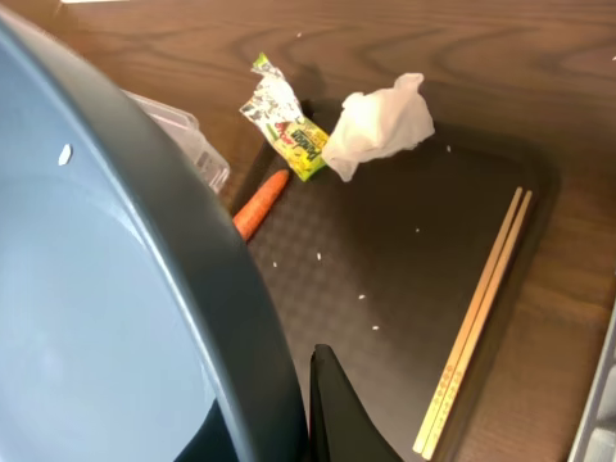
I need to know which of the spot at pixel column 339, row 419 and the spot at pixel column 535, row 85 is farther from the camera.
The spot at pixel column 535, row 85 lies farther out.

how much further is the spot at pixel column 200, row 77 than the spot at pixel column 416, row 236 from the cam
Roughly 19.7 cm.

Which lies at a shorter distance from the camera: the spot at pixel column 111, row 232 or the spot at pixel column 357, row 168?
I'd say the spot at pixel column 111, row 232.

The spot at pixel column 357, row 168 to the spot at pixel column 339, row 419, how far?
Close to 39.4 cm.

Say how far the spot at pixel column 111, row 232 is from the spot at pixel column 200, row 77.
roughly 54.7 cm

